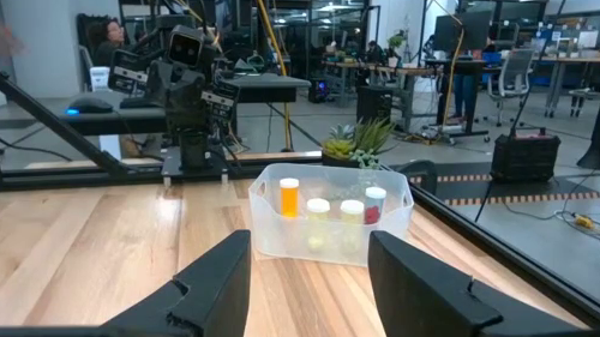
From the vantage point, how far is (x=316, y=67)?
221.07 inches

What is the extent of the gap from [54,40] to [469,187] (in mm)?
4875

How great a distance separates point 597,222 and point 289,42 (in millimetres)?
4048

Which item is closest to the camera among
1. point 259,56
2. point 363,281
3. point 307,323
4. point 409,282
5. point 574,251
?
point 409,282

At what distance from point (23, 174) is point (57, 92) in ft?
16.014

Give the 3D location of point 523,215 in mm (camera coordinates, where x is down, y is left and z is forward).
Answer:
(329, -1556, 2805)

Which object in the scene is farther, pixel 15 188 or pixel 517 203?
pixel 517 203

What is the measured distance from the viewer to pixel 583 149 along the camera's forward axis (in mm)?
4245

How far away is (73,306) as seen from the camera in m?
0.376

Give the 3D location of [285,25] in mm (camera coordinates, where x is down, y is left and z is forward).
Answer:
(-1940, 213, 5370)

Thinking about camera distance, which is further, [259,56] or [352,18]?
[352,18]

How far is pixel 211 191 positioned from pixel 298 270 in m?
0.296

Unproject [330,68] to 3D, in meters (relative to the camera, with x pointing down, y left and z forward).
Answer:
(-1.418, -0.426, 5.665)

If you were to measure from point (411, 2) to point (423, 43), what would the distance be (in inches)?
24.00

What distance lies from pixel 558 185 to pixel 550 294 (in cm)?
348.7

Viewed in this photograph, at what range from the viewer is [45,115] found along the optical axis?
641 mm

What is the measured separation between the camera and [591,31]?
4424 mm

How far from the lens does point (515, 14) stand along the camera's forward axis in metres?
4.909

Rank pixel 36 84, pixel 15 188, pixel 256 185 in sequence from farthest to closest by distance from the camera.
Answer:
1. pixel 36 84
2. pixel 15 188
3. pixel 256 185

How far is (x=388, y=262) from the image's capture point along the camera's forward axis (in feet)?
0.304

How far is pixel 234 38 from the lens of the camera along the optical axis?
1.389 m

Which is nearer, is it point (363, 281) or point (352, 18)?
point (363, 281)

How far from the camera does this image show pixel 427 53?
4.894 meters
